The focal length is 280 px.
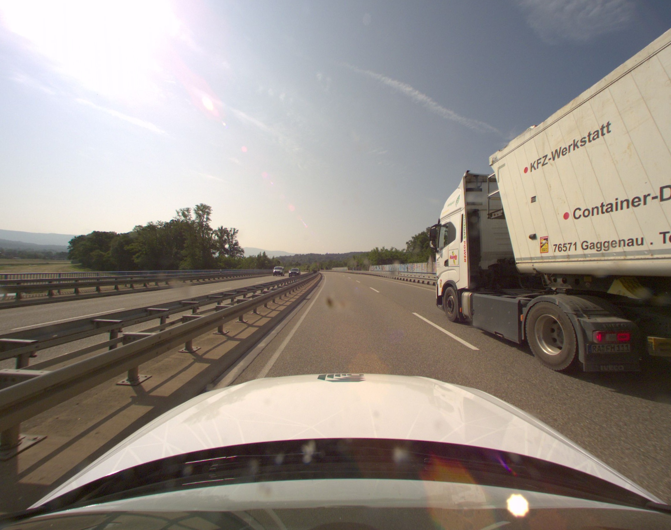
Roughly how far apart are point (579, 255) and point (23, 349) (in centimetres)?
696

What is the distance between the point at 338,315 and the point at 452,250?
3933mm

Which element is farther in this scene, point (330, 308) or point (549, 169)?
point (330, 308)

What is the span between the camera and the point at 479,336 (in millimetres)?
6176

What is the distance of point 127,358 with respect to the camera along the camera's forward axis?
3.09 metres

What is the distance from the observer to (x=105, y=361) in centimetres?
270

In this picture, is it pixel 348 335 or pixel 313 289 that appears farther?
pixel 313 289

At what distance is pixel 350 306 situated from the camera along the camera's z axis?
11.3 meters

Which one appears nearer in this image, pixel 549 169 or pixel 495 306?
pixel 549 169

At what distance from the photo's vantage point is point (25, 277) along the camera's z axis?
13251 millimetres

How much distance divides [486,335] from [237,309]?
559 centimetres

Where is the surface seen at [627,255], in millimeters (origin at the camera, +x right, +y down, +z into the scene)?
(3210, -100, 3085)

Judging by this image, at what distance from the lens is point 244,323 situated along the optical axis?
24.2 feet

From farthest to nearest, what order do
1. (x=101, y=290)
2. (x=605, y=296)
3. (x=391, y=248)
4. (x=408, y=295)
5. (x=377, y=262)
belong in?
(x=391, y=248)
(x=377, y=262)
(x=101, y=290)
(x=408, y=295)
(x=605, y=296)

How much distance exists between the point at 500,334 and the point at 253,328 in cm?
540

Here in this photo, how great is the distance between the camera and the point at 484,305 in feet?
20.0

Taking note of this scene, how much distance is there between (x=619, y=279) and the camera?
4003mm

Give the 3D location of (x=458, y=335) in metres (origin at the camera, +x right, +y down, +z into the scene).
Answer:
(2.74, 1.56, 6.29)

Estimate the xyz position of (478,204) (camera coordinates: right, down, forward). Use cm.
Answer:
(329, -137, 647)

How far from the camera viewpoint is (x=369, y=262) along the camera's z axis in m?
70.8

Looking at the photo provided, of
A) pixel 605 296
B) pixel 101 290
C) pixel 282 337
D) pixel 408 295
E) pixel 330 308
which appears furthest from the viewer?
pixel 101 290

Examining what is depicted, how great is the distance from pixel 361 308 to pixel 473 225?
17.0 feet

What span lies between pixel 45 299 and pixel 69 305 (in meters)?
1.83
